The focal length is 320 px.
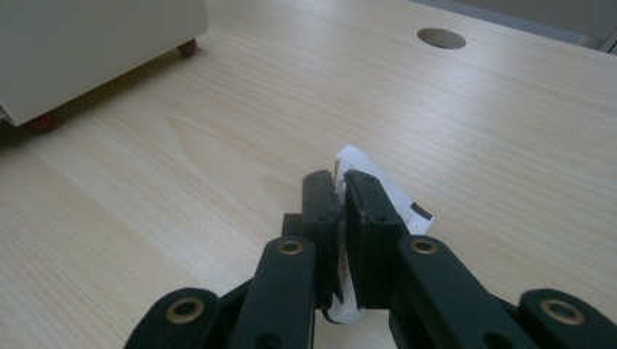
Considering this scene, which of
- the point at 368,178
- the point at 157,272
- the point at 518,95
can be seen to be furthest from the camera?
the point at 518,95

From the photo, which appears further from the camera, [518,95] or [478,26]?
[478,26]

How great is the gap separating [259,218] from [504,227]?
130 mm

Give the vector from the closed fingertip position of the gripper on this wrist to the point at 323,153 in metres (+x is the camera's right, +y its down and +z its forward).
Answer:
(0.001, -0.020, 0.085)

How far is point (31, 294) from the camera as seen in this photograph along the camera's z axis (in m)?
0.131

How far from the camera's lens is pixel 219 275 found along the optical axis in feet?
0.463

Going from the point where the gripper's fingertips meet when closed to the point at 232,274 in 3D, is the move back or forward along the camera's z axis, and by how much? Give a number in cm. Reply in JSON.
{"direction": "forward", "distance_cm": 3.0}

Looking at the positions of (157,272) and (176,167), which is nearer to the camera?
(157,272)

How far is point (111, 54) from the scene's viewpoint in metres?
0.199

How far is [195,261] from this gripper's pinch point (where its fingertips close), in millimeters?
76

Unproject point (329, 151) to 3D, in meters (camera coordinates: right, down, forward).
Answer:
(0.014, -0.014, 0.199)

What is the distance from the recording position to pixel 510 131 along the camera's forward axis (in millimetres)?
224

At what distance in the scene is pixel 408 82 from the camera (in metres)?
0.260

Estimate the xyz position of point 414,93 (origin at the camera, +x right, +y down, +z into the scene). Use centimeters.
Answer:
(8.3, -6.3, 24.9)

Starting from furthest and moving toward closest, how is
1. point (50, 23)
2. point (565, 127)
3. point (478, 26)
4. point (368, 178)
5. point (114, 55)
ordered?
1. point (478, 26)
2. point (565, 127)
3. point (114, 55)
4. point (50, 23)
5. point (368, 178)

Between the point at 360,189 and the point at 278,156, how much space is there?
107mm

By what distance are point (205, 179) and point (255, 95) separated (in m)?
0.086

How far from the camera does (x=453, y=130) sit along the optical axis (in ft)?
0.727

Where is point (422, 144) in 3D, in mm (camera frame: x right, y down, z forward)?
(76, -20, 208)

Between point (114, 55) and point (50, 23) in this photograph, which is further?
point (114, 55)

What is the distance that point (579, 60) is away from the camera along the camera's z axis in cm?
30.8

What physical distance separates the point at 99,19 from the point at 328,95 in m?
0.152

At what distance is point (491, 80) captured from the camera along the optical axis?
0.271 m

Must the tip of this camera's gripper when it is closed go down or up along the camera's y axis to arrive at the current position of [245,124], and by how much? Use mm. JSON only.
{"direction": "up", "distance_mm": 40}

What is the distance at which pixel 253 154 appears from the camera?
193 millimetres

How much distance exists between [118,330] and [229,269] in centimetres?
4.7

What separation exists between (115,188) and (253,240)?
0.083 metres
